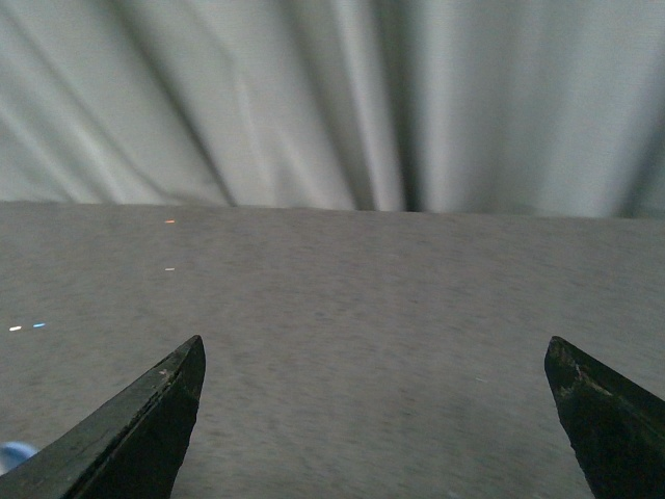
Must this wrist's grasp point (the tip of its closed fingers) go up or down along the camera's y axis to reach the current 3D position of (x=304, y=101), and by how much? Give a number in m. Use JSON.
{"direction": "up", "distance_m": 0.158}

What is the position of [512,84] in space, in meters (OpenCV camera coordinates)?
(0.156, -0.147, 0.356)

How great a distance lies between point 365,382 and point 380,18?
278 millimetres

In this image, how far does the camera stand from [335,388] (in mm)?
317

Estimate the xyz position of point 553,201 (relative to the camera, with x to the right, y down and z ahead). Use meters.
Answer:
(0.223, -0.054, 0.416)

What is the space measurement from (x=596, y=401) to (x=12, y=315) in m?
0.531

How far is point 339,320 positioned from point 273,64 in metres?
0.218

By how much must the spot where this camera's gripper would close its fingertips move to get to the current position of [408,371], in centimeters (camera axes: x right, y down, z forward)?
(5.0, 6.7, 21.4)

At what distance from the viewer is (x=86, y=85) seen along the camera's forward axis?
37.5 cm

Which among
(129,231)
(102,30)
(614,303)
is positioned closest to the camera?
(614,303)

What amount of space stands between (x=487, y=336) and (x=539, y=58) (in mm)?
232

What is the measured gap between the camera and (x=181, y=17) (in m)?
0.349

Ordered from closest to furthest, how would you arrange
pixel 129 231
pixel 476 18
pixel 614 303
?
pixel 476 18, pixel 614 303, pixel 129 231

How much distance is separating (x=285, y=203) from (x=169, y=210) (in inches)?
5.97

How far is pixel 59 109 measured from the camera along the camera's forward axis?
1.483 ft

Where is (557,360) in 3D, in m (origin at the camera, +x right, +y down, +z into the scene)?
(0.052, 0.025, 0.095)

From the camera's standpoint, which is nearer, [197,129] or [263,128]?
[263,128]

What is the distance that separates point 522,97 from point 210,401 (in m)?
0.372

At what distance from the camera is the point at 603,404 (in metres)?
0.080

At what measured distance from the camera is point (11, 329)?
424 millimetres

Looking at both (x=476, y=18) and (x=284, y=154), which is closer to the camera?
(x=476, y=18)

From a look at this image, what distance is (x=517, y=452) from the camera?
26.3 centimetres

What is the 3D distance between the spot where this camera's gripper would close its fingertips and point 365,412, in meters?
0.220

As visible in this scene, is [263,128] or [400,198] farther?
[400,198]

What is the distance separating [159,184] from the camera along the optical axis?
47.4cm

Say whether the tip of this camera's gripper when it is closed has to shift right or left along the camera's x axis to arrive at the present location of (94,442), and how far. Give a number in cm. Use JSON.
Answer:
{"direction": "left", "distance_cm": 4.6}

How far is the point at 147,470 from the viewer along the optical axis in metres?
0.075
